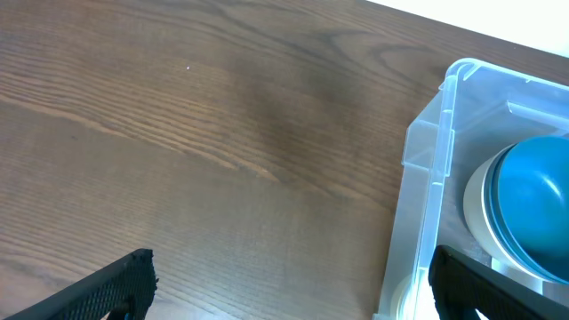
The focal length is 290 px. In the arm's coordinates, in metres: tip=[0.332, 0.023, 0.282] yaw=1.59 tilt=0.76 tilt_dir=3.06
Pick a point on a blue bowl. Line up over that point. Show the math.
Blue bowl: pixel (528, 198)
Spot straight below the gripper: (263, 252)
Error right in the image ≈ 0.348 m
Error up in the image ≈ 0.070 m
Image right, in the arm's axes = (cos(yaw), sin(yaw)) = (cos(1.59), sin(1.59)) = (-0.019, 1.000)
Image up, in the arm's axes = (-sin(yaw), cos(yaw)) = (-1.000, -0.019)
Move = error right · image right + error up · image up = 0.348 · (-0.019, 1.000) + 0.070 · (-1.000, -0.019) = (-0.077, 0.347) m
Target = tip + move = (0.332, 0.023) + (-0.077, 0.347) = (0.255, 0.370) m
Length of the move = √((-0.077)² + 0.347²) = 0.355 m
Already lined up (within 0.02 m)? 0.355 ≥ 0.02, so no
